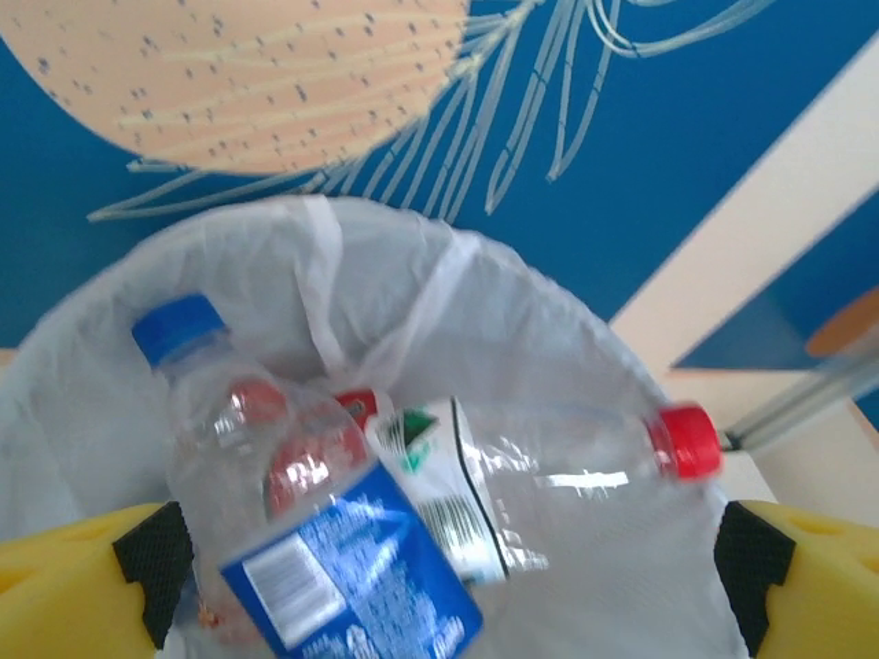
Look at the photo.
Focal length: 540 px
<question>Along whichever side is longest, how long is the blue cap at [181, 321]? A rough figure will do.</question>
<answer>0.03 metres</answer>
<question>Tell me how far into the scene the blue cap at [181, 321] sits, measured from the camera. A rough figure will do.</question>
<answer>0.20 metres</answer>
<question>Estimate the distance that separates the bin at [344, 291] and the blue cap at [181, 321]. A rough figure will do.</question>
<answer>0.09 metres</answer>
